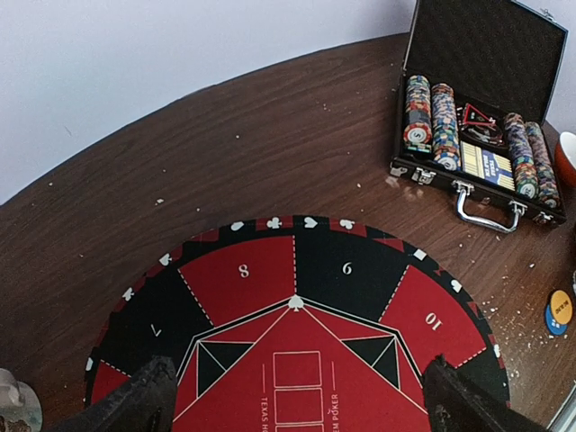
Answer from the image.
**what's the real distance the surface at (348,161) to the surface at (467,190)
[inches] Leave out the unit.**
6.4

**Find the depth of the surface at (348,161). [inches] Leave out the unit.**
15.4

**Guess how far the surface at (200,322) is from the lens. [inches] Leave out the unit.**
11.3

**I need the actual distance from the surface at (245,222) to the surface at (200,322), not the on-screen one. [inches] Leave out the unit.**
4.8

**depth check: the surface at (384,162) vs the surface at (245,222), which is farther**
surface at (384,162)

**How far away from the viewer does the surface at (105,350) sit, in inches? Leave out the unit.**
10.5

**From the camera's point of view, is the surface at (467,190) more than 20 inches away? Reply YES or NO.**
NO

**What's the depth to the surface at (148,65), in inches? Leave out the unit.**
14.5

